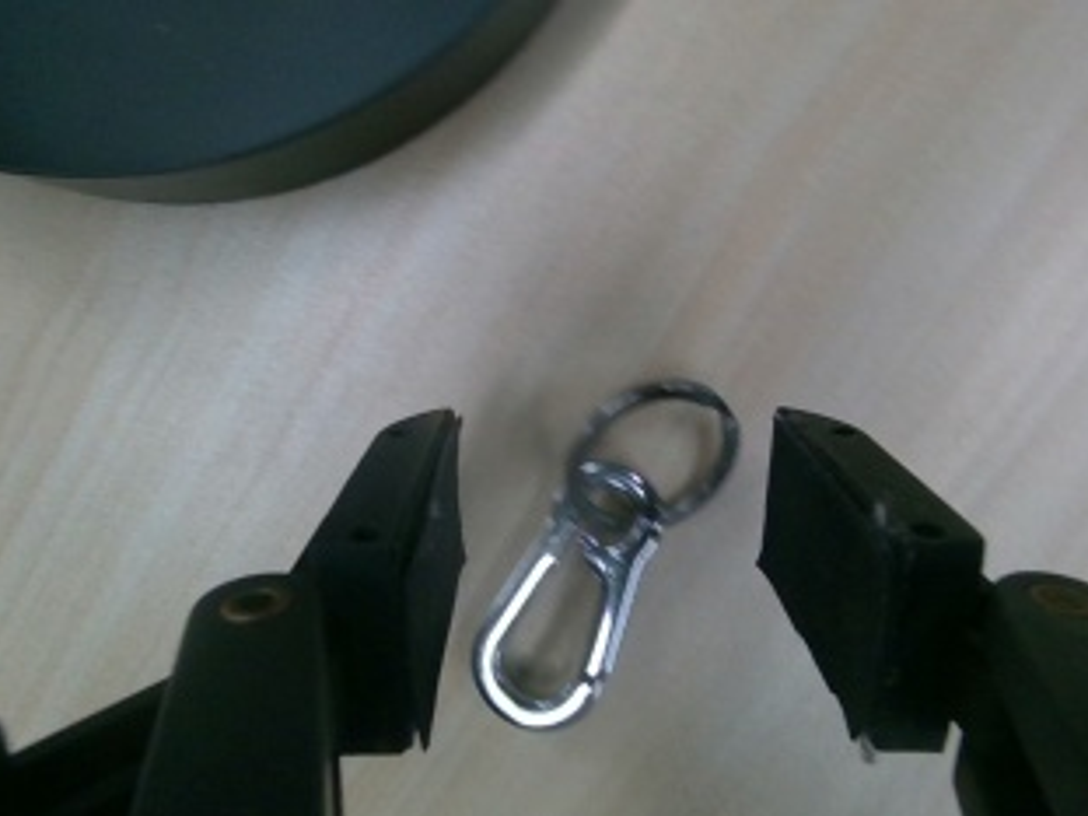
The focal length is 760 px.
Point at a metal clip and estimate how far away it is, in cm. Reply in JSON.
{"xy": [610, 516], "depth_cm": 13.4}
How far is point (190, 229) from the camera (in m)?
0.123
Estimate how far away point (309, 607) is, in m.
0.066
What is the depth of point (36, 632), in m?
0.133
